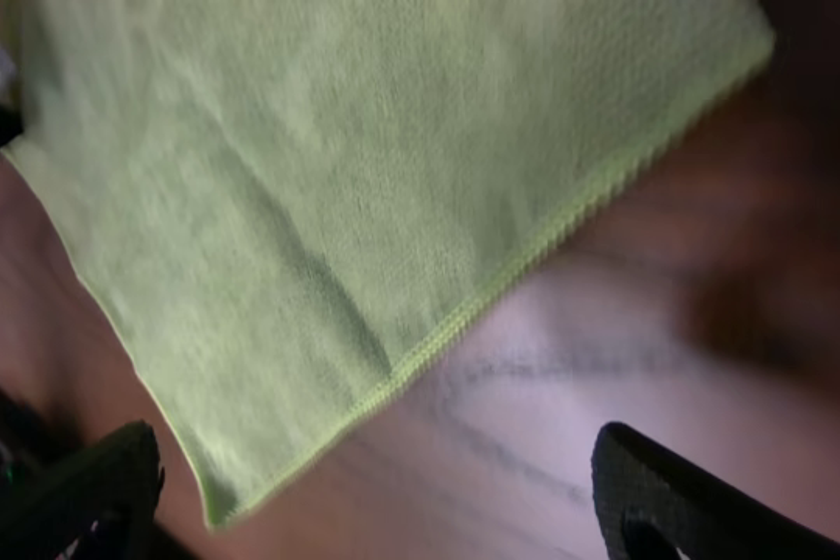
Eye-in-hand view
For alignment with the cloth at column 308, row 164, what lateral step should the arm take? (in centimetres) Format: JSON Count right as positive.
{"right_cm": -2.0}

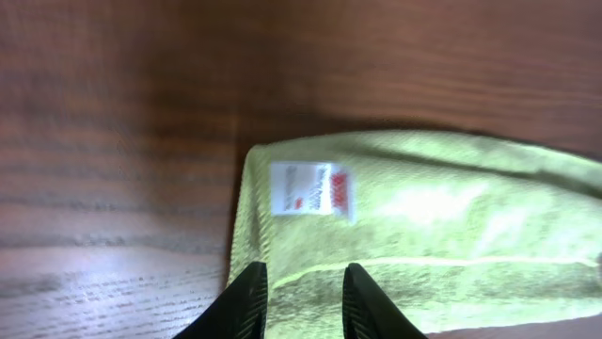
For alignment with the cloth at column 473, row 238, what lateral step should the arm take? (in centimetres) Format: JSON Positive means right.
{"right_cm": 11.1}

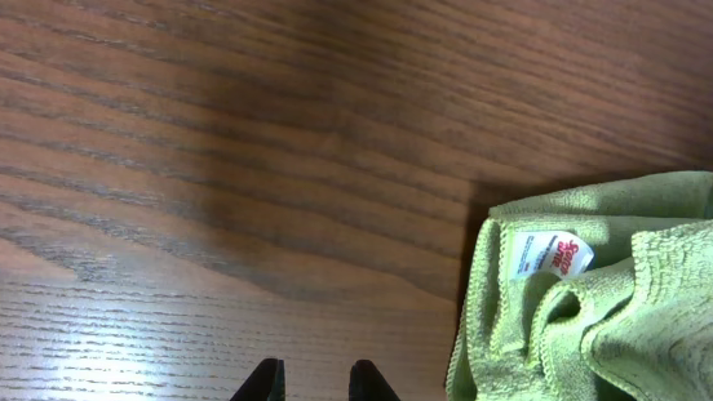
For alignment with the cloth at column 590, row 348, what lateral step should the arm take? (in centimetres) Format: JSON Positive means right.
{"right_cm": 11.9}

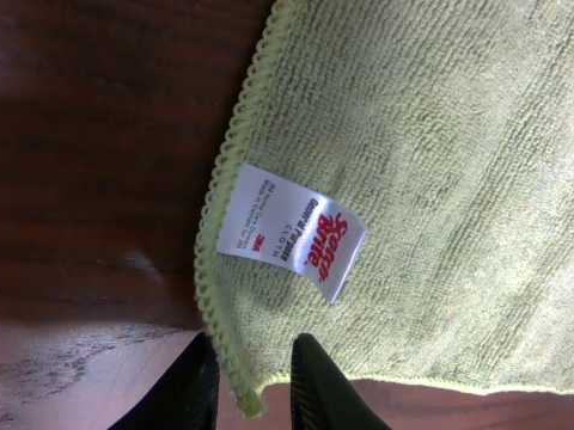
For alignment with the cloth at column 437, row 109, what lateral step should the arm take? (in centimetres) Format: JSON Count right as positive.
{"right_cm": 5.1}

